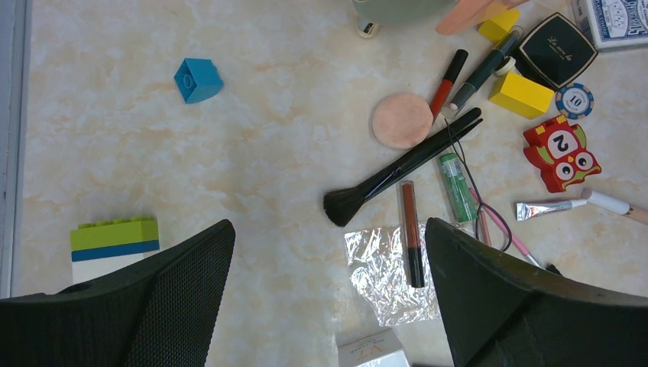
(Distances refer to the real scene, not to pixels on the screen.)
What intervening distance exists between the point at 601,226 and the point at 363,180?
251 mm

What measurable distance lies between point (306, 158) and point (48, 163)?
263mm

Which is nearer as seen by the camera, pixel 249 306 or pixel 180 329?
pixel 180 329

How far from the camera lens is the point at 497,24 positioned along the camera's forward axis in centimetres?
33.2

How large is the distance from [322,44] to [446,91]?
0.457 feet

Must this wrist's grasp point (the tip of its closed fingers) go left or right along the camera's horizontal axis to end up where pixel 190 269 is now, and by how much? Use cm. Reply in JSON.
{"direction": "left", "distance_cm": 4.3}

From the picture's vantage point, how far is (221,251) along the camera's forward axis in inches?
5.17

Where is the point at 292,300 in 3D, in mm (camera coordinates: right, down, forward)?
(-36, 114, 322)

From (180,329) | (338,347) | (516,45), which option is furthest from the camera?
(516,45)

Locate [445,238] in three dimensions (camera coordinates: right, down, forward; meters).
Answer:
(0.043, 0.020, 0.124)

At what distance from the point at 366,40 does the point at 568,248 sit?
30.0cm

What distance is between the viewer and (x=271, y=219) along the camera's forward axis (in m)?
0.330

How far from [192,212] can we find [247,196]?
58 mm

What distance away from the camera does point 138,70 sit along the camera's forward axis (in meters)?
0.344

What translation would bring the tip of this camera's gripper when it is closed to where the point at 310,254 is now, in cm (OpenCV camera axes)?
(-1.9, 5.1, 17.8)

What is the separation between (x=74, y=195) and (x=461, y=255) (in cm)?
37.3

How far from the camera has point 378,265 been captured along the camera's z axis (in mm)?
328

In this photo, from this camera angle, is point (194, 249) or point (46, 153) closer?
point (194, 249)

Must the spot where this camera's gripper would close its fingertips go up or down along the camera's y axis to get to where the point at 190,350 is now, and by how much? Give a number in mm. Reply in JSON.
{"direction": "down", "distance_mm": 33}

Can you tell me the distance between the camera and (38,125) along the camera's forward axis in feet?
1.100

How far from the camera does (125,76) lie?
34.3cm

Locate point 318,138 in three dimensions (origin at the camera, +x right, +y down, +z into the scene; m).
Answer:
(-0.011, -0.047, 0.340)

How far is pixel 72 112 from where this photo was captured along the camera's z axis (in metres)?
0.337

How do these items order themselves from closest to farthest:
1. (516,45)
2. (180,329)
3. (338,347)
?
(180,329) → (338,347) → (516,45)

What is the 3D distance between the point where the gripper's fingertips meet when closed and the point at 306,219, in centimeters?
18.4

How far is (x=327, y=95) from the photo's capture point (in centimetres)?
34.5
